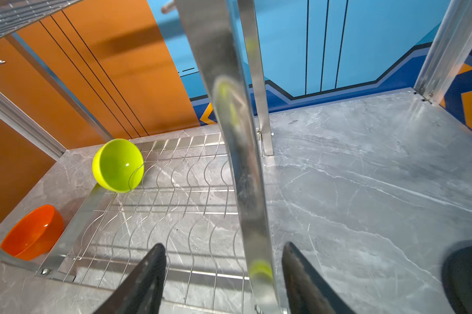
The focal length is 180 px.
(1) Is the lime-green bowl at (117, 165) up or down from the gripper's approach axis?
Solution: down
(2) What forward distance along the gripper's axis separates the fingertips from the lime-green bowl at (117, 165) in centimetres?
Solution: 29.5
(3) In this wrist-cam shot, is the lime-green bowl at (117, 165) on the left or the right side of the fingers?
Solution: left
